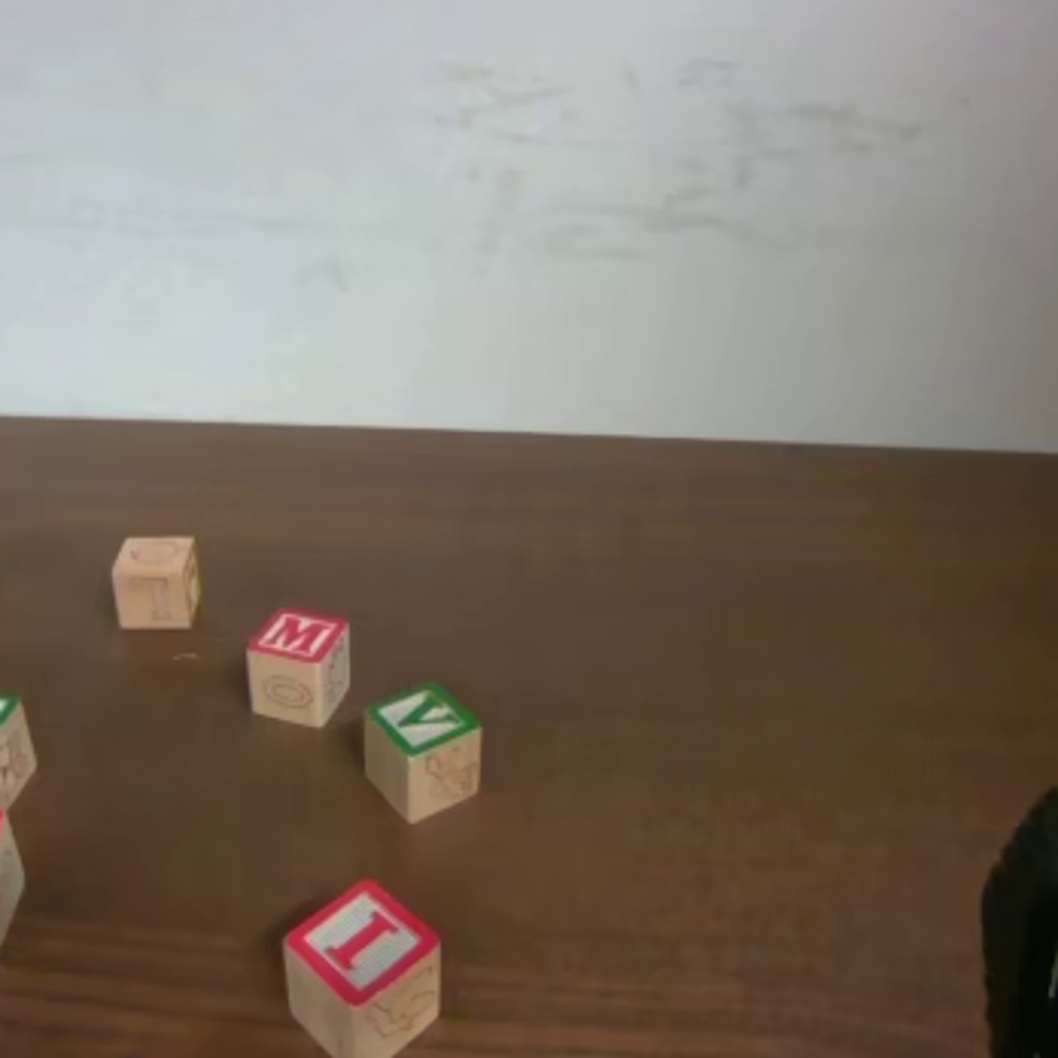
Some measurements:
How much is the width of the green-faced cube at (424, 731), in centimetres?
Answer: 4.3cm
Which is the closer of the two, the block at (363, 953) or the green-faced cube at (424, 731)?
Answer: The block
How broad is the block at (363, 953), in centimetres?
Answer: 4.4cm
